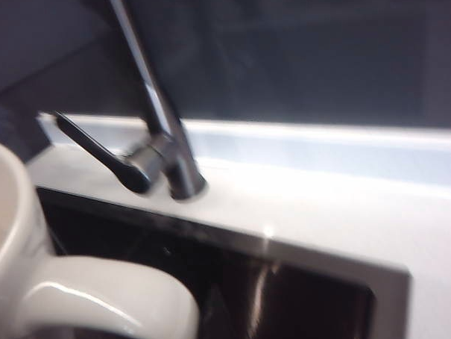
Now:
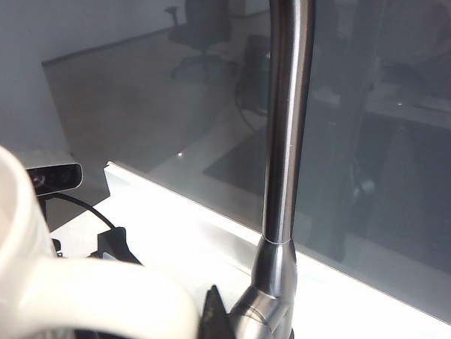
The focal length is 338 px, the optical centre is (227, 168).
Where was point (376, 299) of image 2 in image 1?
[254, 130]
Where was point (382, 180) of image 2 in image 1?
[218, 23]
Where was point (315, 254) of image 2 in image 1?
[209, 117]
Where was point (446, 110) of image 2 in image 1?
out of view
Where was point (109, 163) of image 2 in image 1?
[41, 113]
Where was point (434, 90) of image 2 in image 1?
out of view
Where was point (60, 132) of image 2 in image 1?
out of view
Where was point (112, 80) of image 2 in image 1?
[14, 27]
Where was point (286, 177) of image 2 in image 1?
[127, 21]
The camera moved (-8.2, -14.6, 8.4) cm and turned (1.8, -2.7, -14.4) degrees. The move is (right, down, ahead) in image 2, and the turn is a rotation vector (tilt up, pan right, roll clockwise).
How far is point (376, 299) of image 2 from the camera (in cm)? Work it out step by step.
Same point in image 1: (254, 130)
Lens distortion: small
Corrected for the turn = (254, 130) rotated by (-1.8, 2.7, 14.4) degrees = (277, 150)
Disparity in y = 150 - 299 = -149 px
Pixels from centre = 150 - 168 = -18 px
Depth = (focal length * move down - pixels from centre * move ahead) / disparity = (338 * (-14.6) - (-18) * 8.4) / (-149) = (-4934.8 - (-151.2)) / (-149) = -4783.6 / (-149) = 32.1 cm
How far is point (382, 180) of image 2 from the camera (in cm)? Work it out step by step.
Same point in image 1: (218, 23)
Lens distortion: small
Corrected for the turn = (218, 23) rotated by (-1.8, 2.7, 14.4) degrees = (268, 39)
Disparity in y = 39 - 180 = -141 px
Pixels from centre = 39 - 168 = -129 px
Depth = (focal length * move down - pixels from centre * move ahead) / disparity = (338 * (-14.6) - (-129) * 8.4) / (-141) = (-4934.8 - (-1083.6)) / (-141) = -3851.2 / (-141) = 27.3 cm
